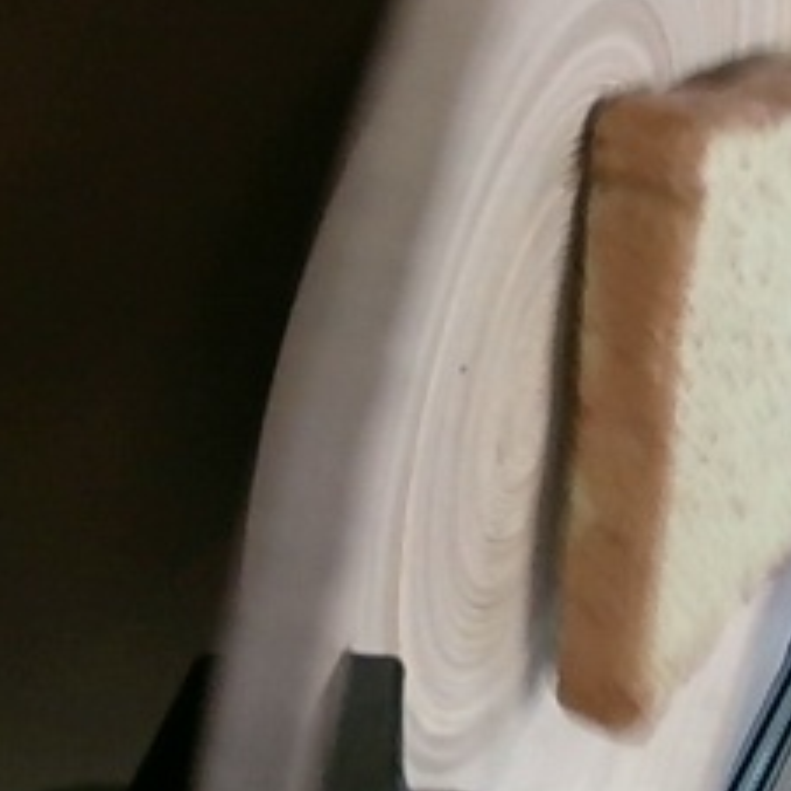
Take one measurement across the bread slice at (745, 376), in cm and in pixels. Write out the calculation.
Real size ≈ 11.4 cm
Endpoints: (731, 614), (765, 58)
Size in the image = √((765 - 731)² + (614 - 58)²) = 557 px
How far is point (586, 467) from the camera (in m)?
0.232
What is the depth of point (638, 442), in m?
0.226
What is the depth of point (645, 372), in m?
0.220
